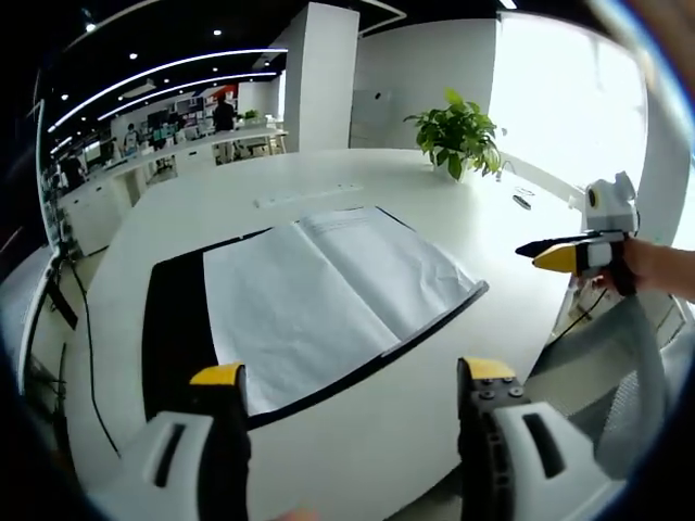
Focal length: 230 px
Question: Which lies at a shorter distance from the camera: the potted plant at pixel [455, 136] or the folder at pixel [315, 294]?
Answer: folder

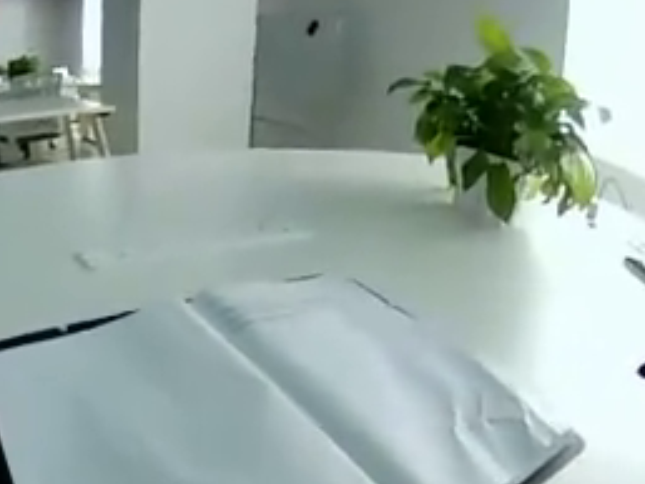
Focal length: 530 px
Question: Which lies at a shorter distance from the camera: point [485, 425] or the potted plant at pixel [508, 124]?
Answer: point [485, 425]

